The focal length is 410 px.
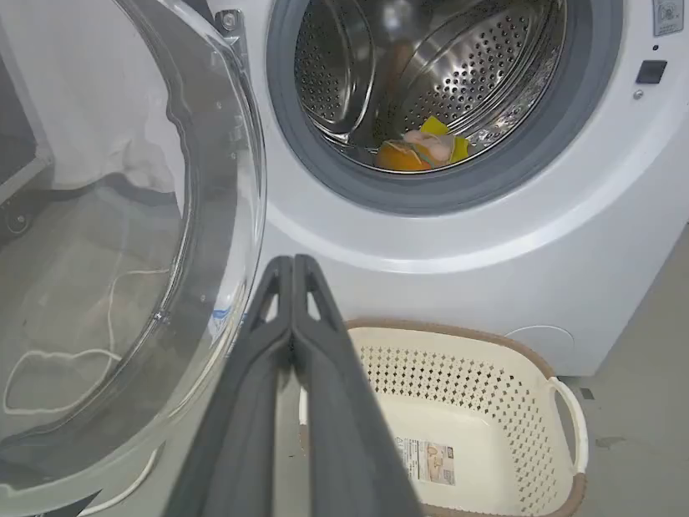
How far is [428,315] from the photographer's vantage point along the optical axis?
60.7cm

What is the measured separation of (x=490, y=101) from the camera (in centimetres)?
69.2

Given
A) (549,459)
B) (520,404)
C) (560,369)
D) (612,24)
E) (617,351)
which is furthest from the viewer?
(617,351)

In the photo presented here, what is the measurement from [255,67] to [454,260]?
341 millimetres

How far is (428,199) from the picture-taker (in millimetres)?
511

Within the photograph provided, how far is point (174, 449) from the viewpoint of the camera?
0.593 meters

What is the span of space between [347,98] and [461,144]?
25.1 centimetres

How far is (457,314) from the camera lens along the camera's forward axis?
0.602 metres

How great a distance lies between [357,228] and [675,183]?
0.351 m

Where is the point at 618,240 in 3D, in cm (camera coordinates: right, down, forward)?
(32.5, -2.1, 51.6)

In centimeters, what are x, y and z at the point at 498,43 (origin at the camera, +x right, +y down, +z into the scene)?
(25.3, -35.6, 68.5)

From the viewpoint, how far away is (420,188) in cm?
51.6

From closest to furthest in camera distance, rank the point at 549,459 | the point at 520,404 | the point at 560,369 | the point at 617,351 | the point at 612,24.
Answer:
the point at 612,24 < the point at 549,459 < the point at 520,404 < the point at 560,369 < the point at 617,351

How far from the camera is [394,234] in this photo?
1.772ft

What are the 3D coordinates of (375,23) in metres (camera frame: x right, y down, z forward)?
(0.056, -0.420, 0.721)

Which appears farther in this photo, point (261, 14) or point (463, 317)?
point (463, 317)

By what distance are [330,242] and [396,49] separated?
431 millimetres

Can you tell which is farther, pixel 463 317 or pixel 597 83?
pixel 463 317

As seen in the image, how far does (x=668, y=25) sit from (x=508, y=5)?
1.073ft

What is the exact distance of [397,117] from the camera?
0.828 m

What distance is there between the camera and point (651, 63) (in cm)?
40.7

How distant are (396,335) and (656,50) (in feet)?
1.422

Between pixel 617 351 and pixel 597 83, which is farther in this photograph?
pixel 617 351
